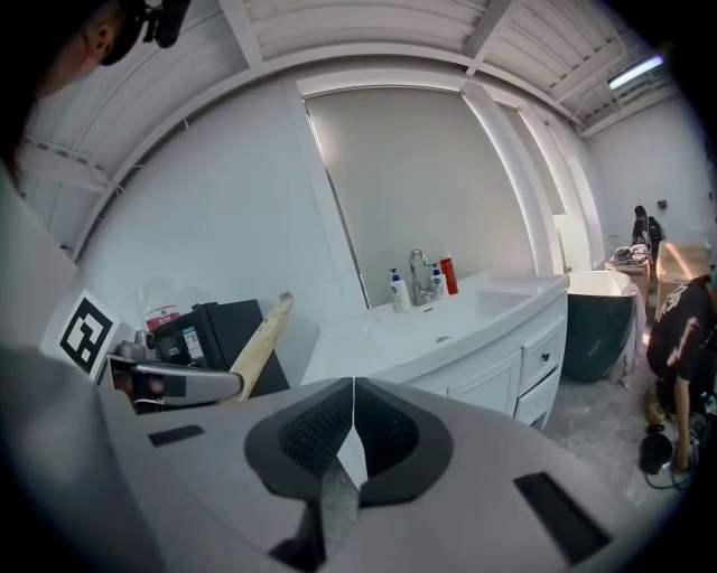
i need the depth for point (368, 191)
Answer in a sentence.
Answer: From the lens, point (368, 191) is about 37.5 inches away.
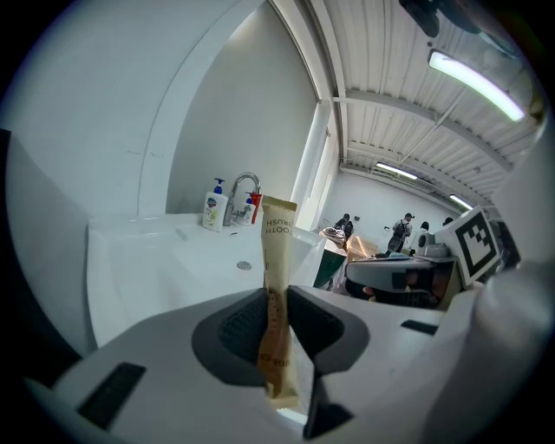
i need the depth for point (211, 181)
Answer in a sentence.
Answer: From the lens, point (211, 181) is about 25.8 inches away.
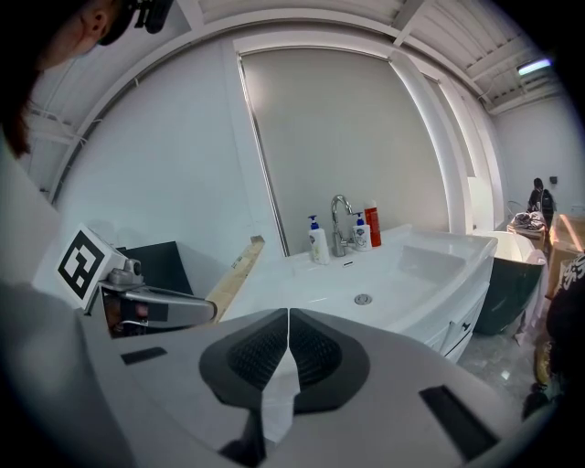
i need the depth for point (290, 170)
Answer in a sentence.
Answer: From the lens, point (290, 170) is about 29.5 inches away.
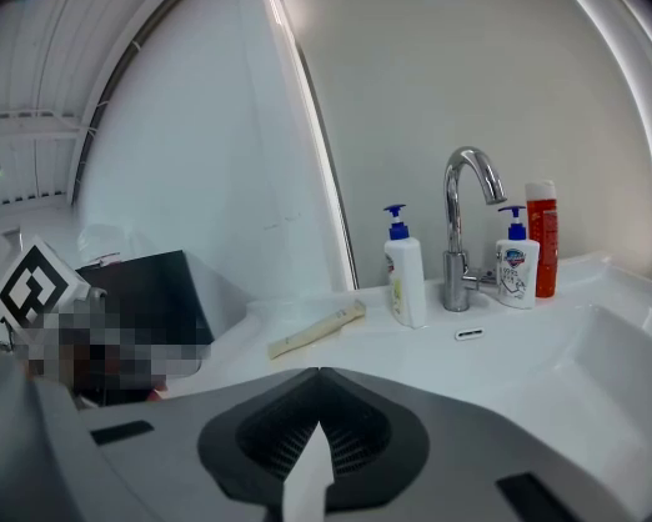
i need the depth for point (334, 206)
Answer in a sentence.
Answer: From the lens, point (334, 206) is about 20.9 inches away.
